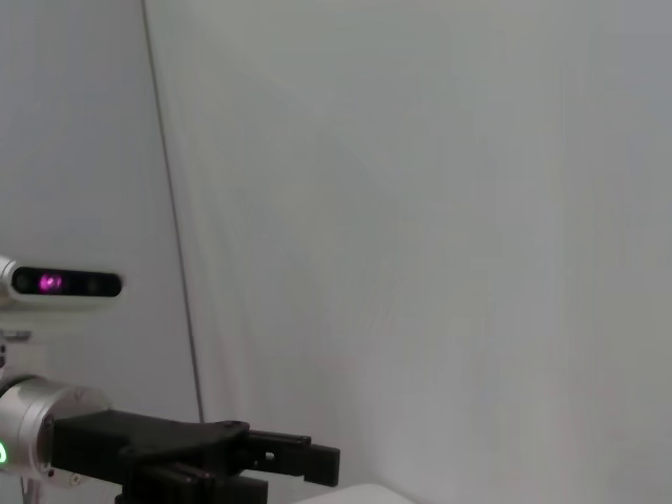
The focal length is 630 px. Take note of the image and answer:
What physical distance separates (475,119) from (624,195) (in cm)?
12.5

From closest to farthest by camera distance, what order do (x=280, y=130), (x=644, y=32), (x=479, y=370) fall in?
1. (x=644, y=32)
2. (x=479, y=370)
3. (x=280, y=130)

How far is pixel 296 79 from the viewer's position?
2.096ft

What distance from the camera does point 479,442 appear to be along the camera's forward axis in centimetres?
49.5

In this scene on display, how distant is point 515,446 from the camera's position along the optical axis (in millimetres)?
466

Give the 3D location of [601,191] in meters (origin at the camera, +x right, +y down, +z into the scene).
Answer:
(0.154, -0.037, 0.382)

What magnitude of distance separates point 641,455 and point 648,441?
0.43 inches

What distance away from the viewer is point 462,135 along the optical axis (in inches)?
18.37

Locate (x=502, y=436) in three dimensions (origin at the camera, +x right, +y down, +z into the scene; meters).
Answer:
(0.118, 0.136, 0.475)

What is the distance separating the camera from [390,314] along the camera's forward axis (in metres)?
0.567

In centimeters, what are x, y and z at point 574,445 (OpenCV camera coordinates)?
(15.2, 12.6, 42.2)

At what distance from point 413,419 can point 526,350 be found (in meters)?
0.152

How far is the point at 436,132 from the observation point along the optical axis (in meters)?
0.489

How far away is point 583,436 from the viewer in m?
0.416

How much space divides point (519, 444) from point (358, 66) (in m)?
0.335

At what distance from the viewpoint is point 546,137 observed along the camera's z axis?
40.8 centimetres

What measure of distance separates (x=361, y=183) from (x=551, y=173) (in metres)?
0.203

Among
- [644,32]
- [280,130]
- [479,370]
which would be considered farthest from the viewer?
[280,130]

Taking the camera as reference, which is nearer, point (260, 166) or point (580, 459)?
point (580, 459)

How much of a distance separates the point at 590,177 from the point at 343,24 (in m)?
0.279

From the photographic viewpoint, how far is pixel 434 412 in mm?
533

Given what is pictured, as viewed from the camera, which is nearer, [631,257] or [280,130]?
[631,257]
